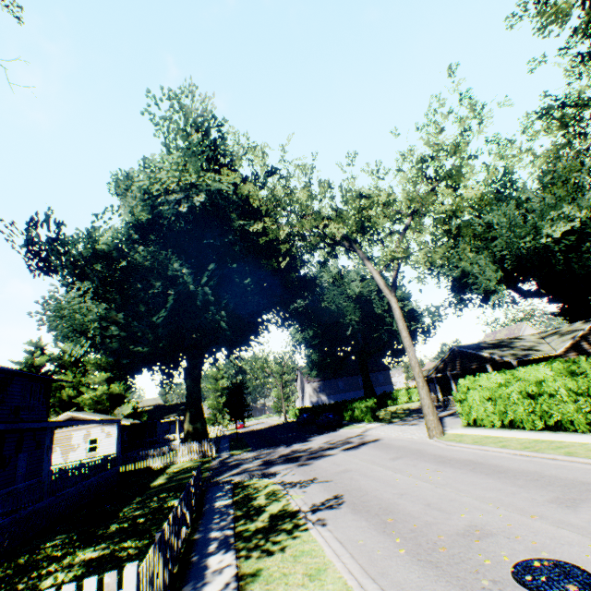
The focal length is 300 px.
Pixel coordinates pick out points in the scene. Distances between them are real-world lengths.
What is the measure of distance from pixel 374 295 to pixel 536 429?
3630 cm

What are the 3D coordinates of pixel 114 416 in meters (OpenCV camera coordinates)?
(-23.33, 15.57, 38.19)

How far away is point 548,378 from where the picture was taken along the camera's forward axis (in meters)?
18.9

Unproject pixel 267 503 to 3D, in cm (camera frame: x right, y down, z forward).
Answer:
(-102, 756, 1073)

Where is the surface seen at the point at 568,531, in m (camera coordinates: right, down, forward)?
(5.49, 4.74, 5.94)

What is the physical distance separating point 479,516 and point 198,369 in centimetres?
2874

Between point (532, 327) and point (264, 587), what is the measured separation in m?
78.0

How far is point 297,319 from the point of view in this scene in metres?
44.4

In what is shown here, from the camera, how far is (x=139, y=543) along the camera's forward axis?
31.0ft

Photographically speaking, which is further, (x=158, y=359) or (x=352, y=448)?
(x=158, y=359)

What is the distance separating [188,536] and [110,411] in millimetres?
37955

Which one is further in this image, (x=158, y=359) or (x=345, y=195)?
(x=158, y=359)

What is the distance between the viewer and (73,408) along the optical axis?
50.3 m

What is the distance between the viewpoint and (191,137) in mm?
25516

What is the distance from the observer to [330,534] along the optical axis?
774 centimetres

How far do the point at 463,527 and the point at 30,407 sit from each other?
86.8 feet

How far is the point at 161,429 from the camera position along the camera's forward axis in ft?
210

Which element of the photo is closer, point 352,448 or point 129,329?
point 352,448

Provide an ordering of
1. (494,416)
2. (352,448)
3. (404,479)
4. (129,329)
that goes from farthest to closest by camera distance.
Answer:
1. (129,329)
2. (352,448)
3. (494,416)
4. (404,479)

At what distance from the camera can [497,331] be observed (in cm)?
6988

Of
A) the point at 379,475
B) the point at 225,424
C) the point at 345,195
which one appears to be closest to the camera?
the point at 379,475

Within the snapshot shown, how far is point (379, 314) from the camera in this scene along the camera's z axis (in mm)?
53906

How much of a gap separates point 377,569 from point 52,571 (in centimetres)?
926
